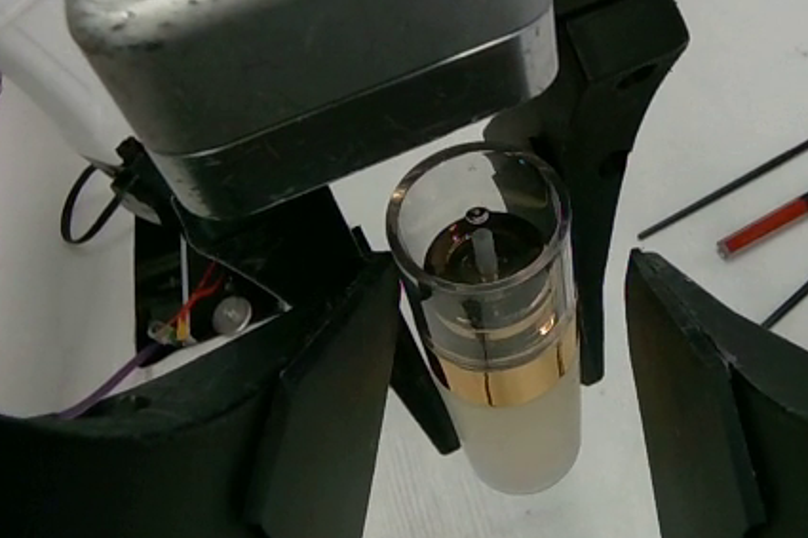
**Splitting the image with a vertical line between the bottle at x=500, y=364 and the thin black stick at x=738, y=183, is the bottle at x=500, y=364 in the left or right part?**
left

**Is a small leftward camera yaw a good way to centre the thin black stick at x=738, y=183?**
no

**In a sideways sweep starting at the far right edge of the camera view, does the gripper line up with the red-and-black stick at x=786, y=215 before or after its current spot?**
before

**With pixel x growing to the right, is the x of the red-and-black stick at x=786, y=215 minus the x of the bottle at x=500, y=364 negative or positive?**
positive

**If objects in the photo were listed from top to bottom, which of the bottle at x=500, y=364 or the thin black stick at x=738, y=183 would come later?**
the bottle

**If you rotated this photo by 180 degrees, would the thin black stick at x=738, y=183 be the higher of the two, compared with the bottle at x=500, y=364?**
no

